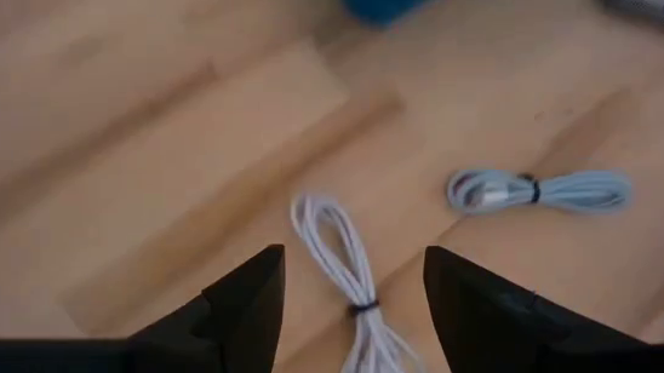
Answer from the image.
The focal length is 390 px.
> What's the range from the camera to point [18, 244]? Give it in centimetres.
The camera is 18.3cm from point [18, 244].
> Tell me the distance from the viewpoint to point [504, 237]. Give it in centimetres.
Roughly 24.8cm from the viewpoint.
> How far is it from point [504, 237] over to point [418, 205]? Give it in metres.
About 0.063m.
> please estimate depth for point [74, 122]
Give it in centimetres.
Roughly 19.0cm.
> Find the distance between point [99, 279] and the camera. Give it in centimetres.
Approximately 19.2cm.
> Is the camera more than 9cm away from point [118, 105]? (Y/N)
Y
